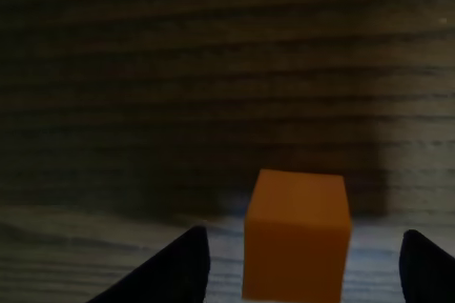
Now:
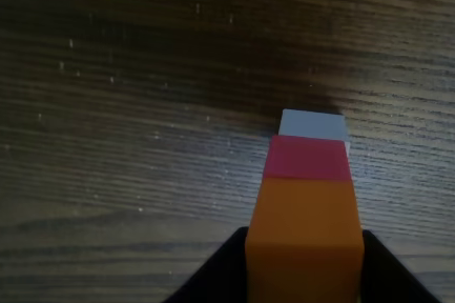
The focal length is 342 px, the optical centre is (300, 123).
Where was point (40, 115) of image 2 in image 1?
out of view
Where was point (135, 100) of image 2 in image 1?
out of view
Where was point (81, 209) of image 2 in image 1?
out of view
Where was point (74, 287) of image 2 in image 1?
out of view
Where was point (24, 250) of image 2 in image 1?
out of view
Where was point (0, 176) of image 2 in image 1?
out of view
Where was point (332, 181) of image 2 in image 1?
moved
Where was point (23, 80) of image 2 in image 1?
out of view
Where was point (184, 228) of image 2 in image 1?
out of view
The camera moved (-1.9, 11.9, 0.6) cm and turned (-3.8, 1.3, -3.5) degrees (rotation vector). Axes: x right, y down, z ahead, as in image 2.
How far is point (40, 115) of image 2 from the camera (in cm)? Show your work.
Same point in image 1: out of view, so can't triangulate
Depth ~ 14.7 cm
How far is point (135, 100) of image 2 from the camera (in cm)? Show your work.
Same point in image 1: out of view, so can't triangulate
Depth ~ 14.4 cm
